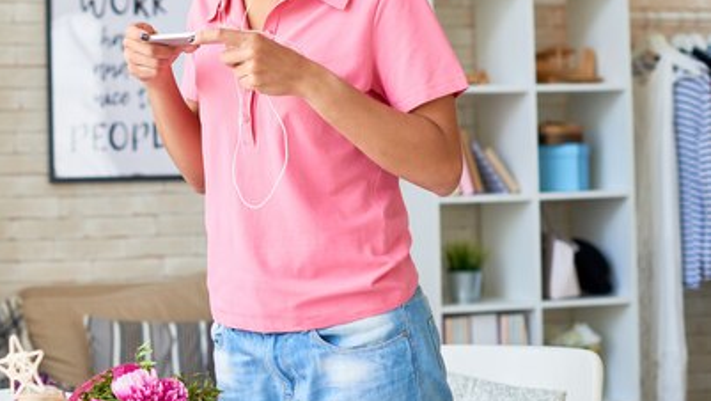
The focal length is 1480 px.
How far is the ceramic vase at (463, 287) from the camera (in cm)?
493.0
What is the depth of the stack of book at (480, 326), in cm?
489.1
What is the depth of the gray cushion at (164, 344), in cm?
431.2
